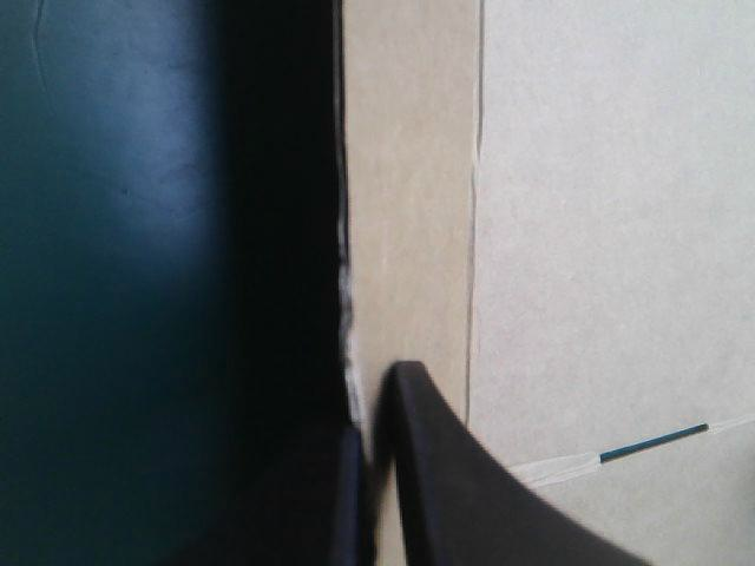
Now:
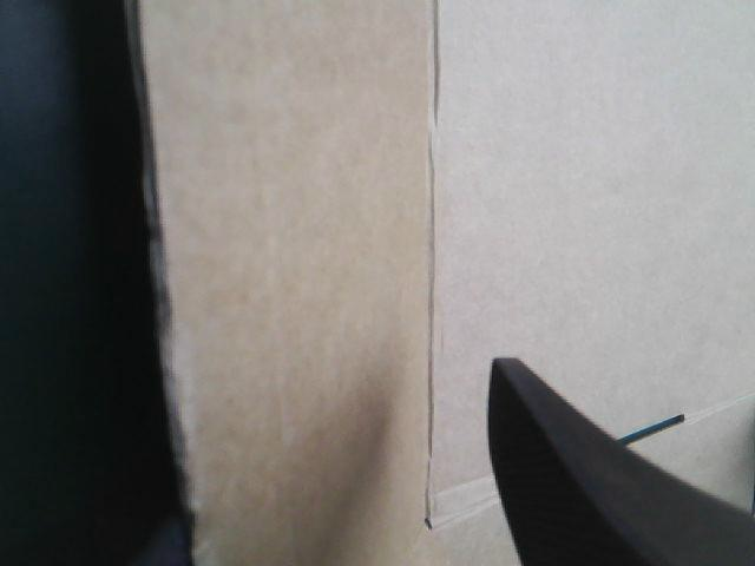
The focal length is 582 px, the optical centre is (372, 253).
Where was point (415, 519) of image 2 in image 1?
hidden
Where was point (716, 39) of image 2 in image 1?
[746, 78]
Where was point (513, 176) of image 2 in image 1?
[548, 202]
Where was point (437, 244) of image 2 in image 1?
[477, 260]
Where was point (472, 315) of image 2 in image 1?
[507, 323]
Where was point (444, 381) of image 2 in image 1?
[480, 379]
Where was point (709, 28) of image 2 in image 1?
[739, 68]
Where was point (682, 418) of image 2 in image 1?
[705, 427]
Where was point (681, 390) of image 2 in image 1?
[705, 401]
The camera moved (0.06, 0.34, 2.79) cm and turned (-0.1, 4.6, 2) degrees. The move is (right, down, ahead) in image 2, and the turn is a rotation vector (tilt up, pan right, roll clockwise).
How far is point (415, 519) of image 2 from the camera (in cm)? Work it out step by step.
Same point in image 1: hidden, so can't triangulate
Depth by eye ≈ 17.1 cm
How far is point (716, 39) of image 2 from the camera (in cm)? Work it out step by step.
Same point in image 1: (746, 78)
Lens distortion: small
Corrected for the turn = (746, 78) rotated by (0.1, -4.6, -2) degrees = (677, 73)
Disparity in x = 677 - 716 = -39 px
Pixels from centre = 677 - 372 = 305 px
Depth = (focal length · move right - pixels from centre · move ahead) / disparity = (582 · 0.06 - 305 · 2.79) / (-39) = (34.92 - 850.95) / (-39) = -816.03 / (-39) = 20.9 cm
